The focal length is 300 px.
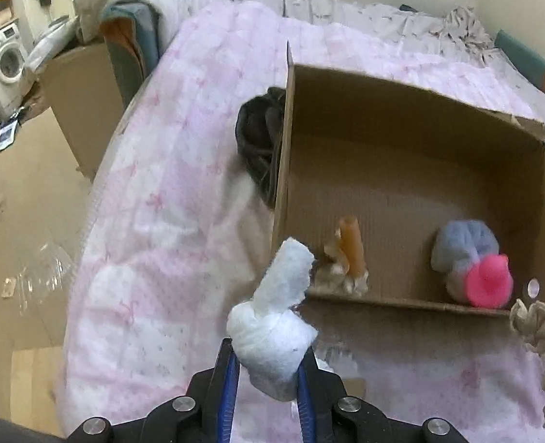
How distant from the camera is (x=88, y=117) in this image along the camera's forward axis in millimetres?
732

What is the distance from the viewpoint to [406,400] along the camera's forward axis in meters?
0.194

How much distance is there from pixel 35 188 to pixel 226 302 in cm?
136.7

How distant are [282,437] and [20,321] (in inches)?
39.23

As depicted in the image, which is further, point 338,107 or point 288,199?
point 288,199

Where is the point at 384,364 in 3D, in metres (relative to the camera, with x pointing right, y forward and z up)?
(0.094, 0.213, -0.115)

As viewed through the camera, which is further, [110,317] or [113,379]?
[110,317]

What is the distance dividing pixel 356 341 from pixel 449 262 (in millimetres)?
119

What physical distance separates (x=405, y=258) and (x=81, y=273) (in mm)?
348

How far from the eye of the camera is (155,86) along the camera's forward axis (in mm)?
417

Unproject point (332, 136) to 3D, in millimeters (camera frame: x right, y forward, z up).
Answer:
(65, 313, 94)

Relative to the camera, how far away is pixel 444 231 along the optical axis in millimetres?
265

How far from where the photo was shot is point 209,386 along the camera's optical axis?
7.9cm

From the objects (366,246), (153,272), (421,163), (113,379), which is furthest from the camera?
(421,163)

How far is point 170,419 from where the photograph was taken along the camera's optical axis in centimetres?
6.2

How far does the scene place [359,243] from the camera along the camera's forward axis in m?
0.234

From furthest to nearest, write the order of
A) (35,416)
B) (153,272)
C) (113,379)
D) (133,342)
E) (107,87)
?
(107,87) > (35,416) > (153,272) > (133,342) > (113,379)

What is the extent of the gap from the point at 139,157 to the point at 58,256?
768 mm

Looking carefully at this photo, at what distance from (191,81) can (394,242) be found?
0.387 meters

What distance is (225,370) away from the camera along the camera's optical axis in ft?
0.285

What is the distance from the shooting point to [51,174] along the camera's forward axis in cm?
110.7

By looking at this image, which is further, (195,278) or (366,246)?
(366,246)

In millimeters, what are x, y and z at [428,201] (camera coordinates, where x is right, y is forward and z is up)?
(169, 294, 27)
